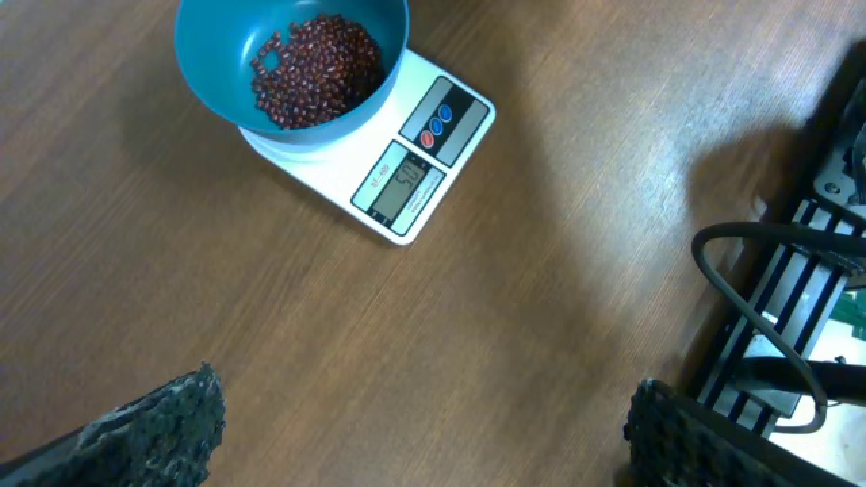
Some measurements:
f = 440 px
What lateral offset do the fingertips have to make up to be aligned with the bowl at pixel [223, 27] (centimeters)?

16.8 left

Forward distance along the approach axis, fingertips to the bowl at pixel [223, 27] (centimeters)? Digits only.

31.9

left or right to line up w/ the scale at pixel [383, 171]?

left

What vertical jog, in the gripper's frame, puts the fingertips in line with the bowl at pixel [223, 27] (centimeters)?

7.5 up

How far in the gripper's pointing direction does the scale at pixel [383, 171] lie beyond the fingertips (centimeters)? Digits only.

29.7

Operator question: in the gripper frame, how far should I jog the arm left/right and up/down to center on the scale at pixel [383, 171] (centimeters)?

4.3 left; 3.8 down

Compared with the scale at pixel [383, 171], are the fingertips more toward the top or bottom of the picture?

bottom

